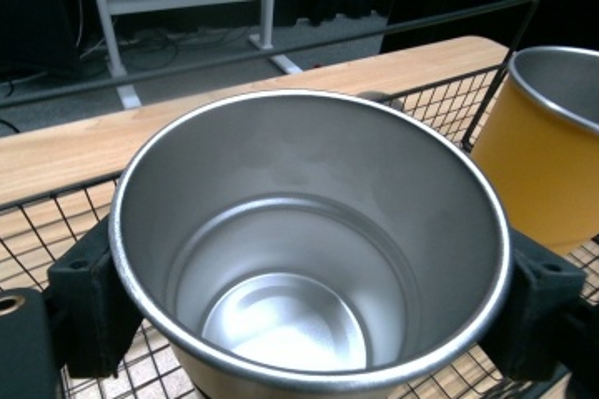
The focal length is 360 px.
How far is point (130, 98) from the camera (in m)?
1.428
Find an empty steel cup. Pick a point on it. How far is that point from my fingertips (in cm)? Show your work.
Where the fingertips would meet: pixel (287, 223), depth ~ 11.4 cm
Empty steel cup: pixel (303, 256), depth ~ 11.8 cm
Forward = object depth - fingertip depth = 11.8 - 11.4 = 0.4 cm
Right of the fingertips ~ 0.6 cm
Down from the fingertips ~ 1.1 cm
Straight-line distance = sqrt(forward**2 + right**2 + down**2) = sqrt(0.4**2 + 0.6**2 + 1.1**2) = 1.3 cm
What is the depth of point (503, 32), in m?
1.087
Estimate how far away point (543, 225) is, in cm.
16.8
